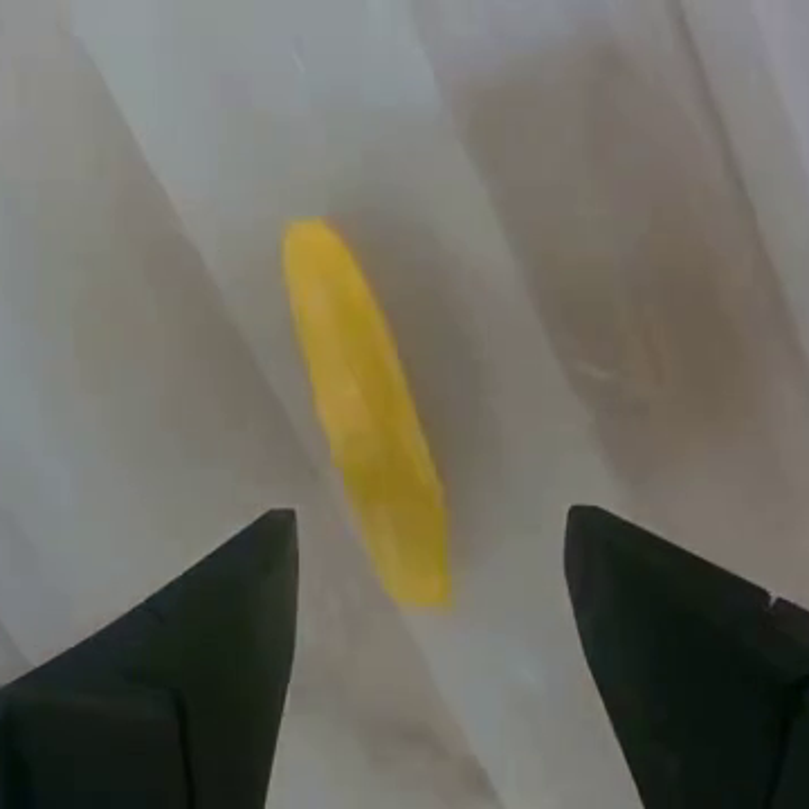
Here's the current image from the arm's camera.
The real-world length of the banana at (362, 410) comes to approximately 6.7 cm.
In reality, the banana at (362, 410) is 1.5 cm wide.
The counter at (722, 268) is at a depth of 11.4 cm.
